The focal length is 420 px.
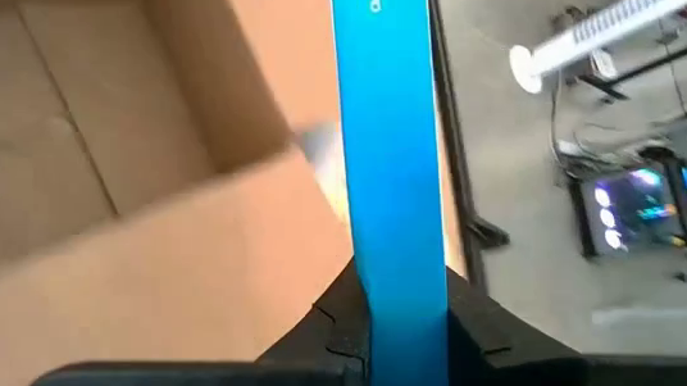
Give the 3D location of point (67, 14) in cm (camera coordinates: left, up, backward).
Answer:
(23.8, 15.3, -36.4)

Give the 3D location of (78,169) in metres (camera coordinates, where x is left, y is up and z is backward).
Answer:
(0.215, 0.019, -0.342)

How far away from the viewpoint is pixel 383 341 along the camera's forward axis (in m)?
0.074

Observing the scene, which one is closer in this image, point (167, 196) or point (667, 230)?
point (167, 196)

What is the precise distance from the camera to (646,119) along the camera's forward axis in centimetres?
316.1

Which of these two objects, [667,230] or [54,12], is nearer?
[54,12]

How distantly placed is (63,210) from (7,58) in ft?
0.420

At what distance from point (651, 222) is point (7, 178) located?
2.822 meters

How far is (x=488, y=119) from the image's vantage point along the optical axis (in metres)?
2.194

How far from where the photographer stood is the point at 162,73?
397 mm

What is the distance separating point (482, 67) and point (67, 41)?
2.212 meters

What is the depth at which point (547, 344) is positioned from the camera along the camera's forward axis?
6.0cm

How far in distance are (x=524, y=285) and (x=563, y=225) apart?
0.560 metres

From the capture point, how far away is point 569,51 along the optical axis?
2.320 m

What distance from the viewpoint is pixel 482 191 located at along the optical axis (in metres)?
2.027

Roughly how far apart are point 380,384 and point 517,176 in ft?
7.715

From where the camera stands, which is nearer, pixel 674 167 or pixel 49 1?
pixel 49 1

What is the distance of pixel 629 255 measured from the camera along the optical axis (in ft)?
7.978

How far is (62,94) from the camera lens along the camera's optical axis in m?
0.348

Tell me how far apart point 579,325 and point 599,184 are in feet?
2.824

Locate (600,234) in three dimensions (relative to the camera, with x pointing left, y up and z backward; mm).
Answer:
(-1528, -244, -2418)

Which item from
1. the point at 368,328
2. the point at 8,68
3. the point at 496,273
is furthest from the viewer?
the point at 496,273

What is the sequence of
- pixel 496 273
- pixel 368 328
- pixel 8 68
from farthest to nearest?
pixel 496 273 → pixel 8 68 → pixel 368 328
